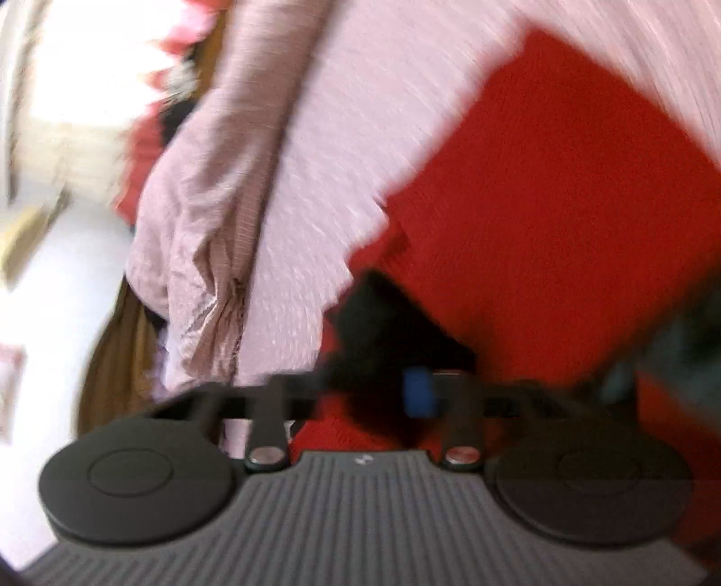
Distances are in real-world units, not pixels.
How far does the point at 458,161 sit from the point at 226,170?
0.493 metres

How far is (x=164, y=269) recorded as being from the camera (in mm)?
1086

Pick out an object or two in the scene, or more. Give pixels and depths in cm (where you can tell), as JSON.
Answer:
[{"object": "wooden headboard", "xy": [108, 360], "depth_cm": 133.1}, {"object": "cuff", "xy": [387, 324]}]

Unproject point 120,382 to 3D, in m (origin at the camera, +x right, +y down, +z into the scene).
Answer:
(-1.221, 0.529, 1.287)

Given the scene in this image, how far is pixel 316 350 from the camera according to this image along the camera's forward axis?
370 mm

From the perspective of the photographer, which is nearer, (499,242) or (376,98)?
(499,242)

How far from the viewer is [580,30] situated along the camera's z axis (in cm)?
12.1

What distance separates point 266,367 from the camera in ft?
1.733

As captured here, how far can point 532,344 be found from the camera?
13.1 cm

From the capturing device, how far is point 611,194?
0.104 meters

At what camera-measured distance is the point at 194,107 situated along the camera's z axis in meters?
1.792

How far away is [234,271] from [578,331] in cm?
63.6

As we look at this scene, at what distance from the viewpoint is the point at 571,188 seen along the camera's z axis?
122 mm

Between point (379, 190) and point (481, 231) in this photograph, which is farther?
point (379, 190)

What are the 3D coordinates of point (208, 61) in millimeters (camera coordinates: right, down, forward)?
(-1003, -1379, 1648)

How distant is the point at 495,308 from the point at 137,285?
4.742ft

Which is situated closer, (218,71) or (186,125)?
(186,125)

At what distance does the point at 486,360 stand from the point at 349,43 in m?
0.445
